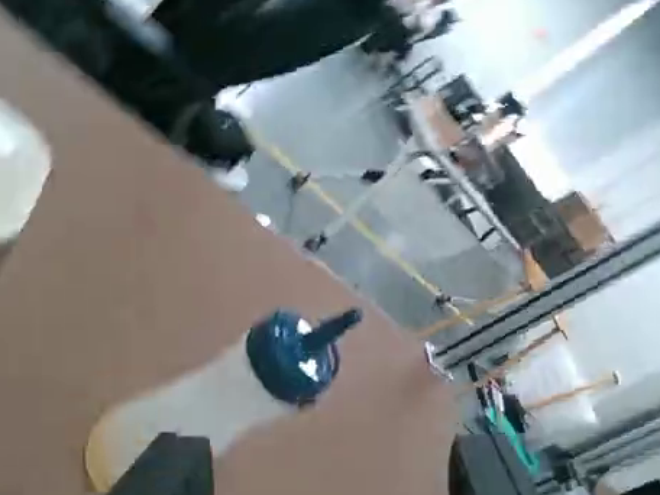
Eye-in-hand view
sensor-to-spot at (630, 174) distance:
4.42 m
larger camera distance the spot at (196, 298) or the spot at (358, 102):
the spot at (358, 102)
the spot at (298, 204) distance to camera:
2.87 m
